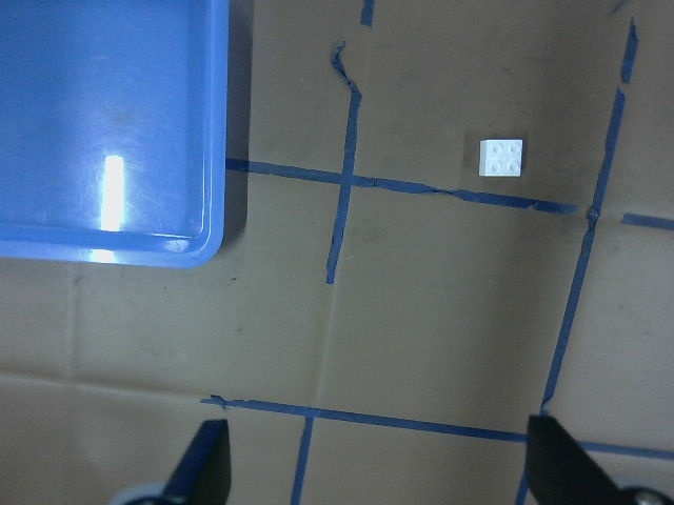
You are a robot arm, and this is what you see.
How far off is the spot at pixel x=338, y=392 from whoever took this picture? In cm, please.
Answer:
49.5 cm
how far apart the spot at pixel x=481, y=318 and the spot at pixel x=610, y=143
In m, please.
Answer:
0.201 m
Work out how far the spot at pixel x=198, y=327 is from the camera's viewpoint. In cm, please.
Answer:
48.0 cm
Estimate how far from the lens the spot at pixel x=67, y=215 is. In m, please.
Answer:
0.456 m
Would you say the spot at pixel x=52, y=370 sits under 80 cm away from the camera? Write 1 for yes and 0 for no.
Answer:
1
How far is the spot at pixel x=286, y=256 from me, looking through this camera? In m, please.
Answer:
0.466 m
